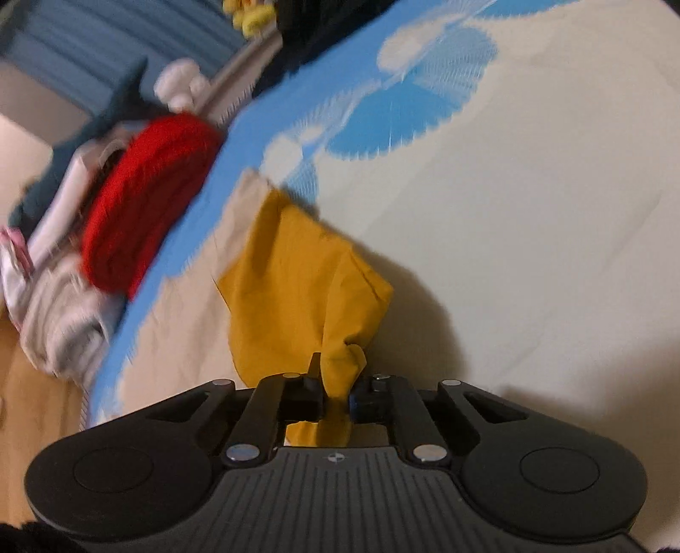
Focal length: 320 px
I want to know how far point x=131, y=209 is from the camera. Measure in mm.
Somewhere near 696 mm.
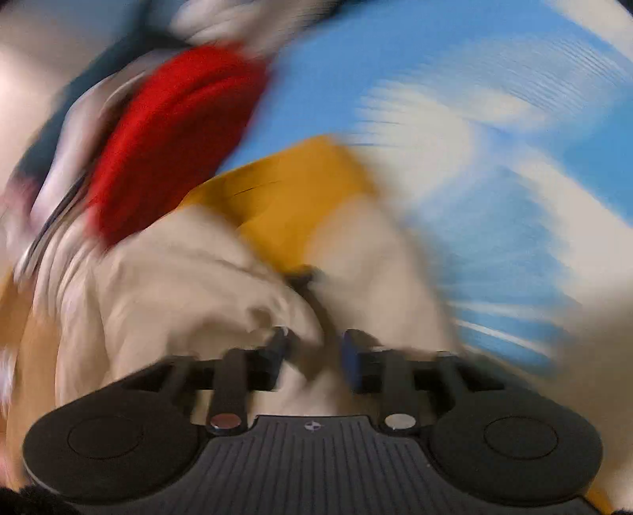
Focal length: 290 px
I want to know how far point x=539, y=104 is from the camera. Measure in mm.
Somewhere near 126 mm.
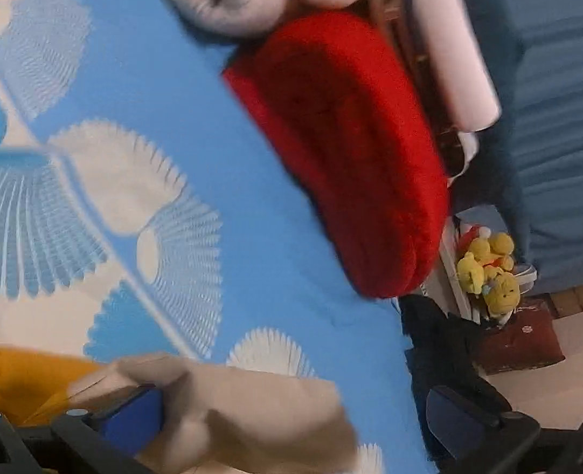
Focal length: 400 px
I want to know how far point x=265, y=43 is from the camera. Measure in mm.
Somewhere near 603 mm.
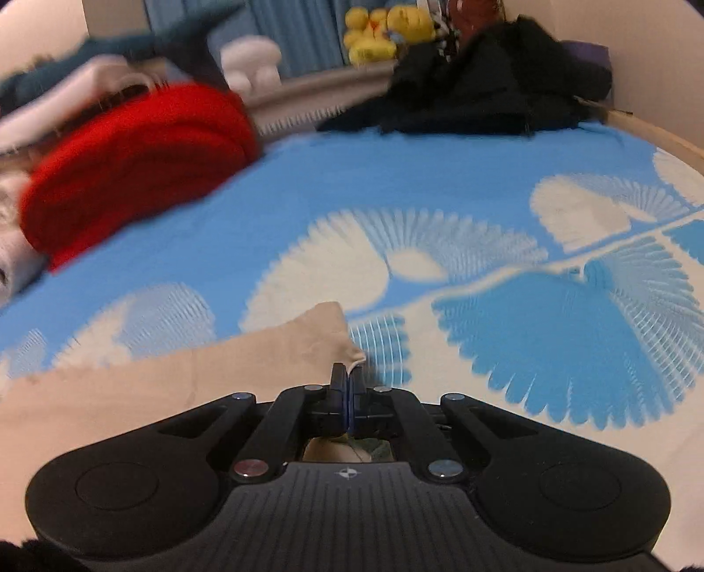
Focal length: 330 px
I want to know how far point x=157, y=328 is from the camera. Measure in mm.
Somewhere near 280 mm.
